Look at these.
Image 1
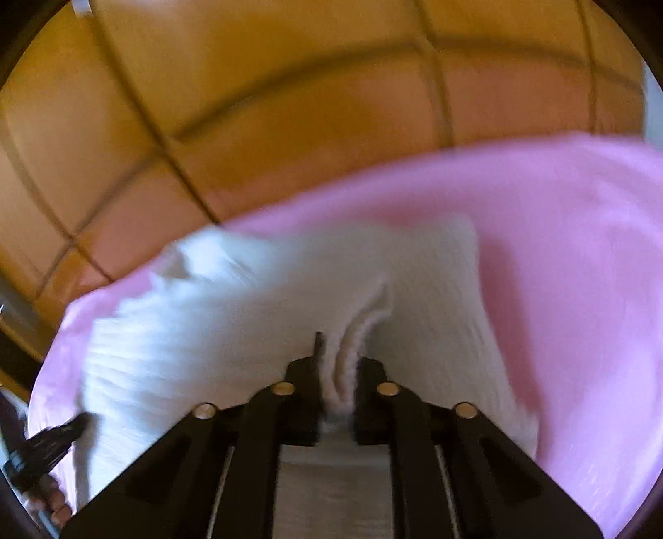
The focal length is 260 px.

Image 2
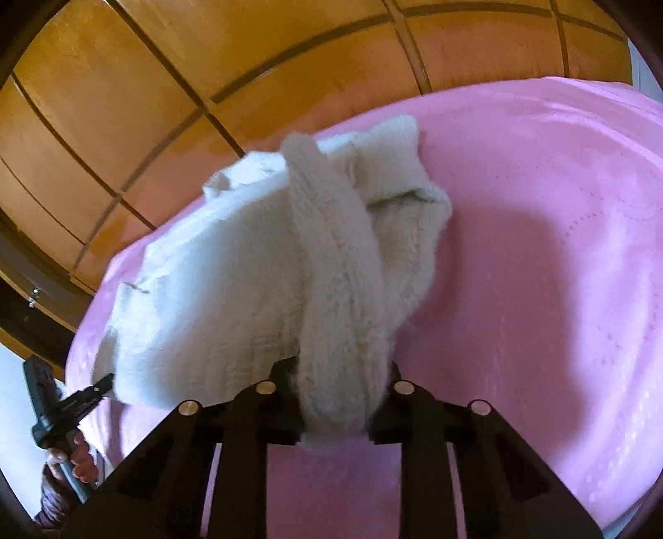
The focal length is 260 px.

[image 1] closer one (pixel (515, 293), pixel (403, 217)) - Pixel (515, 293)
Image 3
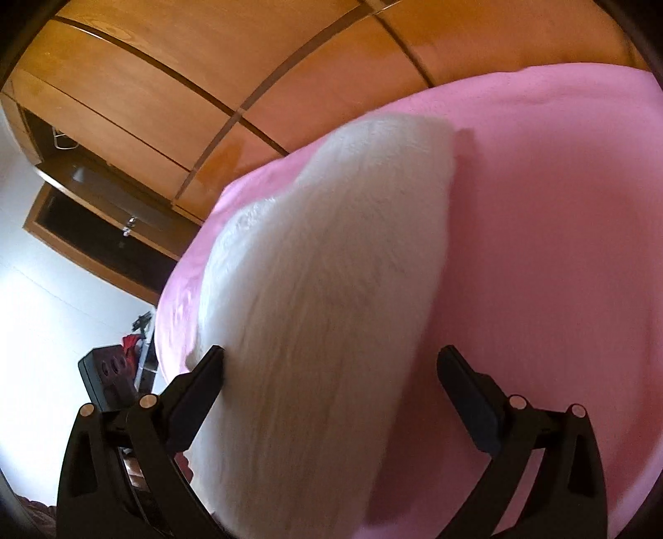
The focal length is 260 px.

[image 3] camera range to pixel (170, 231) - 139 centimetres
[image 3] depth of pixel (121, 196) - 115 centimetres
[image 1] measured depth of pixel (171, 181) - 31 centimetres
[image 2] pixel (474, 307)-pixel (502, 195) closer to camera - Pixel (474, 307)
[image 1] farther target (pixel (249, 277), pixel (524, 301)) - Pixel (249, 277)
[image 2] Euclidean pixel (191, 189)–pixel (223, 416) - 58 centimetres
